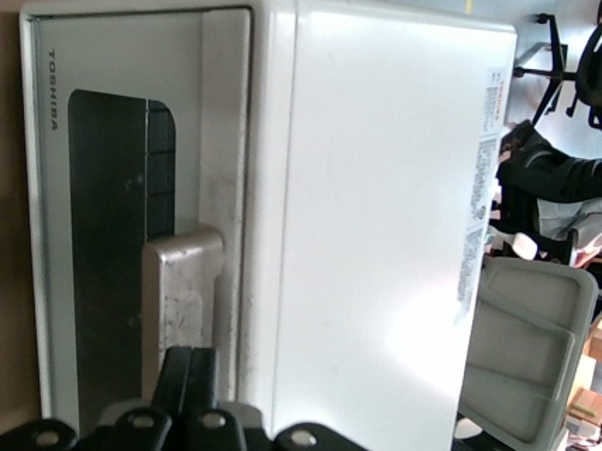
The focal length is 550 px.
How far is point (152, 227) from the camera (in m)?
0.23
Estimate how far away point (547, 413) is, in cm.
114.7
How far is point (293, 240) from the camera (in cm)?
19.1
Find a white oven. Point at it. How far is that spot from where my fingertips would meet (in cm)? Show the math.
Where the fingertips would meet: pixel (199, 369), depth: about 15.5 cm
White oven: pixel (291, 143), depth: about 17.9 cm
Forward = object depth - fingertip depth = 17.9 - 15.5 = 2.4 cm
Right of the fingertips: about 2.9 cm
Down from the fingertips: about -6.6 cm
Straight-line distance = sqrt(forward^2 + right^2 + down^2) = sqrt(2.4^2 + 2.9^2 + (-6.6)^2) = 7.6 cm
